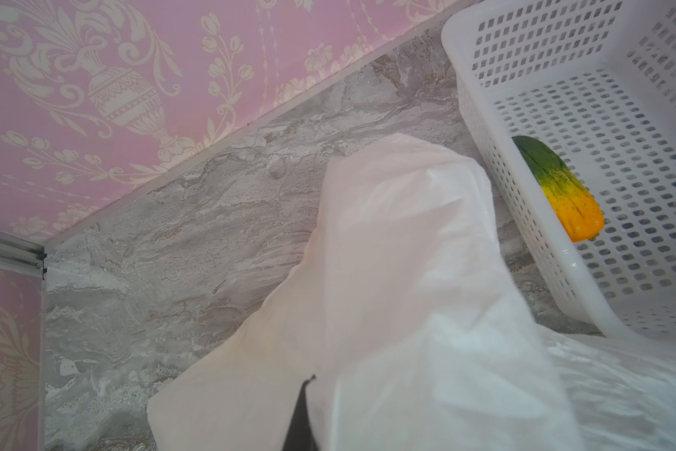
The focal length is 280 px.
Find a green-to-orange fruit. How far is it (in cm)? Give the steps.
Position in the image: (577, 208)
Endpoints: (534, 138), (593, 236)
Size in the image = √((593 − 534)² + (236 − 138)²) = 114 px
True size ≈ 11.0 cm
Depth = focal length × true size ÷ size in the image = 280 × 11.0 ÷ 114 = 27.0 cm
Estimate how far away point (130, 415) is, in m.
0.34
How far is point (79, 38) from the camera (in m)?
0.32
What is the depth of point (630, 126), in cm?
32.3
